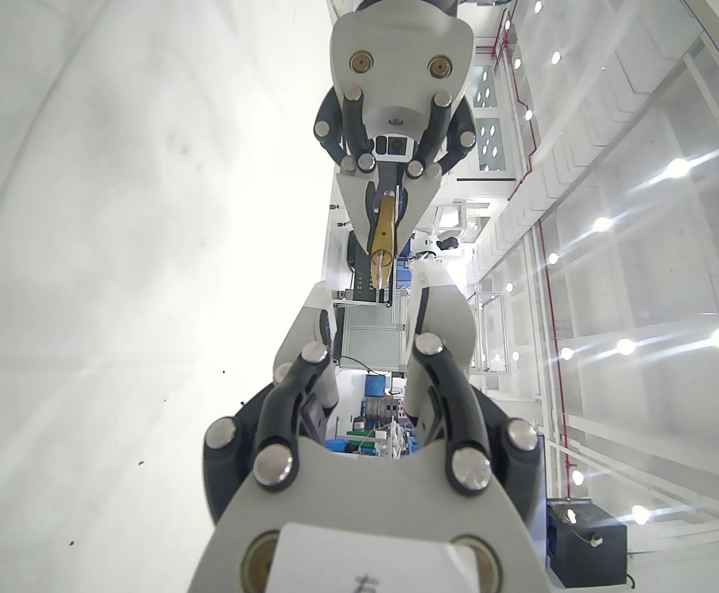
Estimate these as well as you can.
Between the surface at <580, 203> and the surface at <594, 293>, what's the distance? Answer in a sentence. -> The estimated distance from the surface at <594, 293> to the surface at <580, 203> is 1.37 meters.
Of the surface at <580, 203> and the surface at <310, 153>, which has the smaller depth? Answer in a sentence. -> Of the surface at <580, 203> and the surface at <310, 153>, the one in front from the camera's view is the surface at <310, 153>.
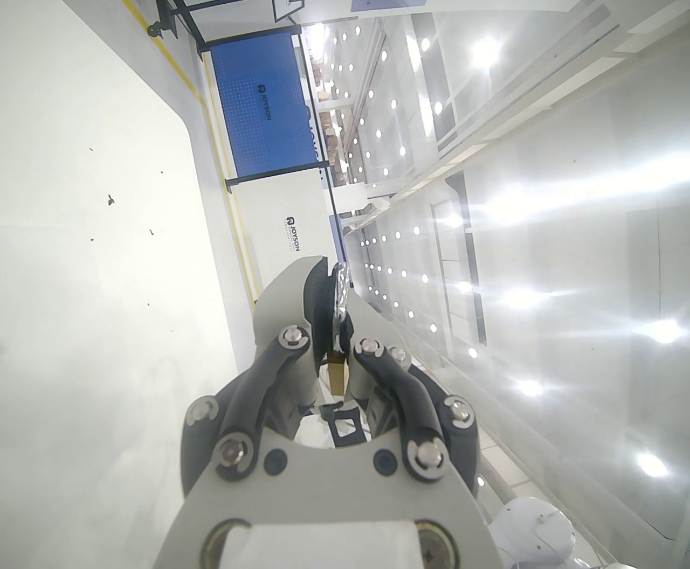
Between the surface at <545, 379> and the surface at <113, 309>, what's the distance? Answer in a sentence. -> The estimated distance from the surface at <113, 309> to the surface at <545, 379> is 5.26 meters.
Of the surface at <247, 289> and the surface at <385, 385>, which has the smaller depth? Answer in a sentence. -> Of the surface at <247, 289> and the surface at <385, 385>, the one in front from the camera's view is the surface at <385, 385>.
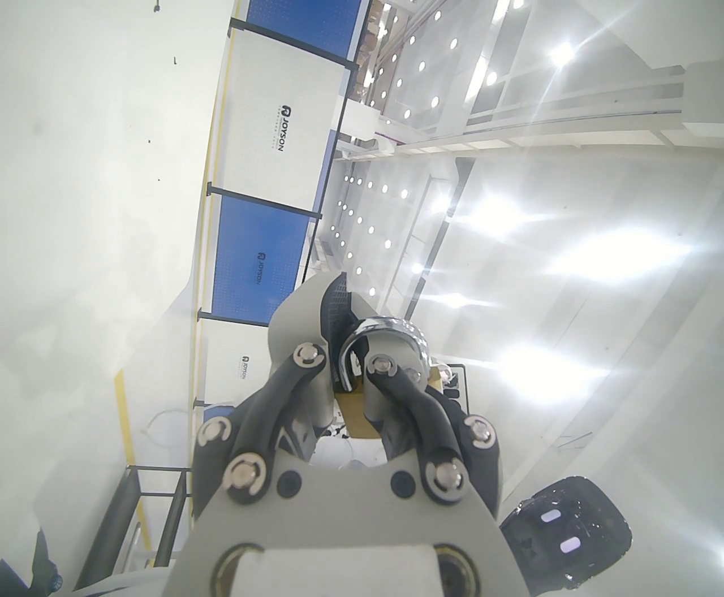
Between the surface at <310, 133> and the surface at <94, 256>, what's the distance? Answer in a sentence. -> The estimated distance from the surface at <94, 256> to the surface at <310, 133> is 2.87 meters.
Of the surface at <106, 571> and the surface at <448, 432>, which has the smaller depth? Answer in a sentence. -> Of the surface at <106, 571> and the surface at <448, 432>, the one in front from the camera's view is the surface at <448, 432>.
